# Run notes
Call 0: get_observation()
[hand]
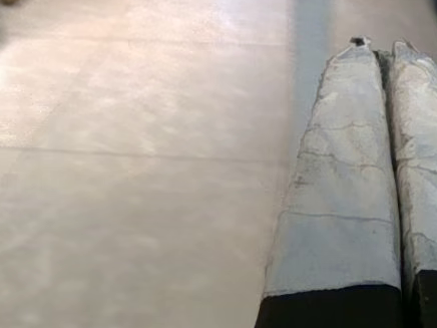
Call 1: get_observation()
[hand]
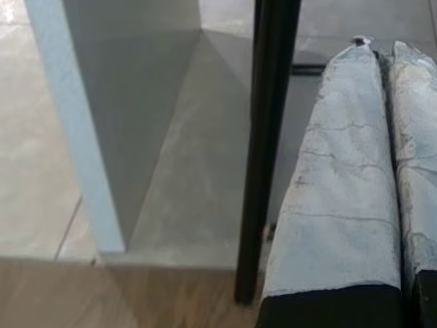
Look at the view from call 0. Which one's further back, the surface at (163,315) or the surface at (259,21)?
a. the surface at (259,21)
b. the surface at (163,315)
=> a.
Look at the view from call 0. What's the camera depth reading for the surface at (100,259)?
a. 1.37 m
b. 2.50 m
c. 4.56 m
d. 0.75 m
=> a.
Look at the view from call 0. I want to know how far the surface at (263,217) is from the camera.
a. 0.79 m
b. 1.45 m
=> b.
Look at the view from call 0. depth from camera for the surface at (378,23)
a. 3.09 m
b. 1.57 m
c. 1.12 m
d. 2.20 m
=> d.
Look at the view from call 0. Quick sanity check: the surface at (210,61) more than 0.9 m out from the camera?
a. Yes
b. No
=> a.
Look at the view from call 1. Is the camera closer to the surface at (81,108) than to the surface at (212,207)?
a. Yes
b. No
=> a.
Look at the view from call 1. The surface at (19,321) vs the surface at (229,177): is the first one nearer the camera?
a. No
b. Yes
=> b.
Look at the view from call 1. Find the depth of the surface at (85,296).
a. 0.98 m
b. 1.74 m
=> a.
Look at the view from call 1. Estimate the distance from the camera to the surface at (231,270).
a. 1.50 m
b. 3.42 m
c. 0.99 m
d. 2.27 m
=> c.
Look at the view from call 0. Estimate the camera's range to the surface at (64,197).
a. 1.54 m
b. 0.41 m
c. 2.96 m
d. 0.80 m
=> a.
